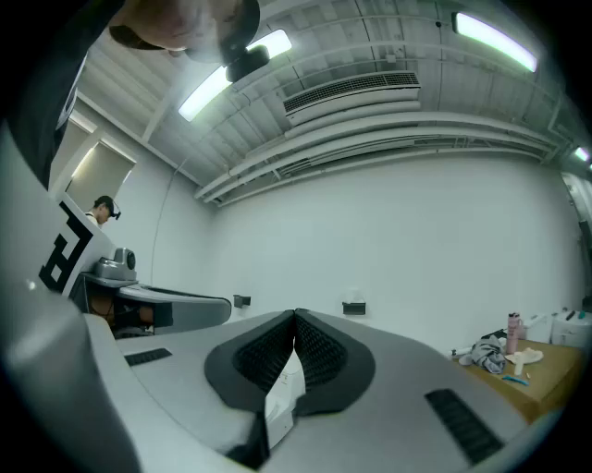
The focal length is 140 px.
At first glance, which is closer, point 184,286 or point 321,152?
point 321,152

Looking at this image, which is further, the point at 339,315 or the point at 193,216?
the point at 193,216

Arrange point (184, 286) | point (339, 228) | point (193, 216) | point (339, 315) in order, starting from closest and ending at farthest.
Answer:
point (339, 315) → point (339, 228) → point (184, 286) → point (193, 216)

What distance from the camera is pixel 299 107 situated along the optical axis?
42.75 inches

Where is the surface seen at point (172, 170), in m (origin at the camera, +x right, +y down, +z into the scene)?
(-2.073, -1.102, 1.749)

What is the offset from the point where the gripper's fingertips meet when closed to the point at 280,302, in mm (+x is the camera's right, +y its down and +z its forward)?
(-142, 572, 1130)

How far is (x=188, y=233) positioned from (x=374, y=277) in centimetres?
252.6

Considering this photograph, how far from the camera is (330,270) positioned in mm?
1163

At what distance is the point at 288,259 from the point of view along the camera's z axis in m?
1.384

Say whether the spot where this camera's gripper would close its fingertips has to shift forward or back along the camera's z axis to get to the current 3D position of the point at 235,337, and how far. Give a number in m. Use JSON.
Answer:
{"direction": "back", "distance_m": 0.044}

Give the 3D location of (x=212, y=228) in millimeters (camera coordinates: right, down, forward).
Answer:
(-1503, -135, 2269)

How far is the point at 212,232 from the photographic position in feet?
7.288

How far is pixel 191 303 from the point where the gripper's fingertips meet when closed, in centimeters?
8.4

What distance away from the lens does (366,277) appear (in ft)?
3.340

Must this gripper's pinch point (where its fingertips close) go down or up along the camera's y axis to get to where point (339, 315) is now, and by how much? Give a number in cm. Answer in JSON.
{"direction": "down", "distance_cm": 57.5}

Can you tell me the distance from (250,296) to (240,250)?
0.610 metres

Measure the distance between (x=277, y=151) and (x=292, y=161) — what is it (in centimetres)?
20.6

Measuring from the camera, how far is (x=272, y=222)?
167.4cm

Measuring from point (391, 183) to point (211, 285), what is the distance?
2551 mm

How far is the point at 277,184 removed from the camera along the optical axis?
177.5 cm

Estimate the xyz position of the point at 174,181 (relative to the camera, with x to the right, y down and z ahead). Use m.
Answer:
(-2.017, -0.905, 1.783)

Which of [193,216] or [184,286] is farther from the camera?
[193,216]

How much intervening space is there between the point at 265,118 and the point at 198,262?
227.4 centimetres

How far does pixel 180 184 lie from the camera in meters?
1.885

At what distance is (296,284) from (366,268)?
629mm

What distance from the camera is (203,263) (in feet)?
6.609

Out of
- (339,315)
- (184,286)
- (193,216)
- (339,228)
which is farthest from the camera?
(193,216)
